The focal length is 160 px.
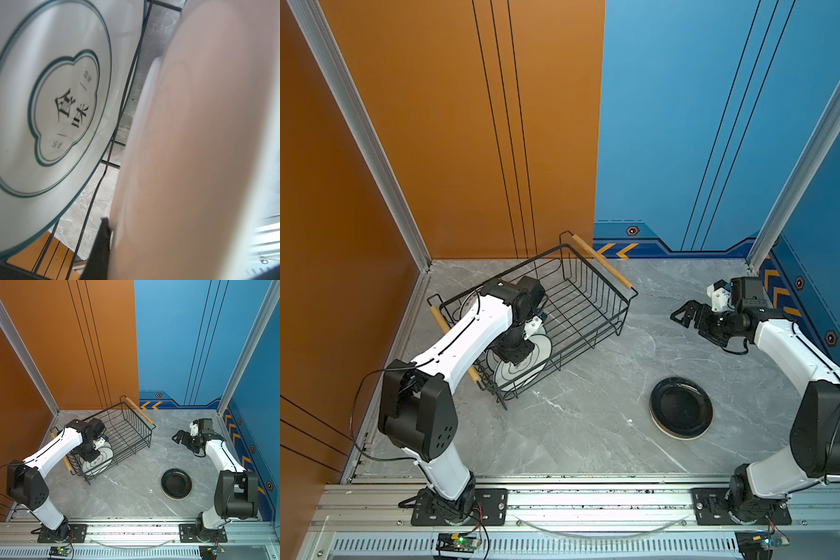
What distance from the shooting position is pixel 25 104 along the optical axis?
0.236ft

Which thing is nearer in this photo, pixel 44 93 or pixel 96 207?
pixel 44 93

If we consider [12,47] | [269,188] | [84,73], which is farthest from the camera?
[269,188]

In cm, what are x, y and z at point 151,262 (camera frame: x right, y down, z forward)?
(0.4, 4.5, 6.4)

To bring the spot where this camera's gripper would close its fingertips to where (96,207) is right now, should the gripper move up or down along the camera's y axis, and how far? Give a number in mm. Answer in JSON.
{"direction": "down", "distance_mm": 73}

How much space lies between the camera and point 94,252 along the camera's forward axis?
0.066 meters

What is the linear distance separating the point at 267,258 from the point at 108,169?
315mm

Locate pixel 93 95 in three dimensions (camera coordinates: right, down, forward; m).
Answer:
(-0.042, -0.037, 0.134)

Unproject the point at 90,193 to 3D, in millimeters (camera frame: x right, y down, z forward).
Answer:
(-91, 92, 277)

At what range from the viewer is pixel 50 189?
11.6 centimetres

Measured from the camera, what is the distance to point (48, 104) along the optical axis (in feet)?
0.283

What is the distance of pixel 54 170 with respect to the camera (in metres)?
0.115

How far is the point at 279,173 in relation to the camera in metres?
0.229

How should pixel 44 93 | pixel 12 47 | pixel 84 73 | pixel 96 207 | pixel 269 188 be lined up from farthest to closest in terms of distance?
pixel 96 207 > pixel 269 188 > pixel 84 73 > pixel 44 93 > pixel 12 47

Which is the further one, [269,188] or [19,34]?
[269,188]

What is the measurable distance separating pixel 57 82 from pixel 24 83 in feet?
0.068

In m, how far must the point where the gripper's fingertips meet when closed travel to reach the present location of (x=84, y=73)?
0.099

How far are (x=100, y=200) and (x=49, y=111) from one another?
228mm

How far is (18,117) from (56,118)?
0.028 metres

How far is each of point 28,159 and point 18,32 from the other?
2.46 inches

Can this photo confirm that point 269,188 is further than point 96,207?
No

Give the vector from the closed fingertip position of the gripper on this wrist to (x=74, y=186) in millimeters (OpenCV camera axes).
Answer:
(-54, -4, 65)

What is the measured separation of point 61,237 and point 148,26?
43.8cm

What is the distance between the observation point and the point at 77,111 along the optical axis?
0.117 meters

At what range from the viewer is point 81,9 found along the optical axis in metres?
0.084

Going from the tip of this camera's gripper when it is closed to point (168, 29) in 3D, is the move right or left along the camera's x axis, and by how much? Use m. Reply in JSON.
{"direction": "right", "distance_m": 0.042}

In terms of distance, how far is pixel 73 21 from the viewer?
3.23 inches
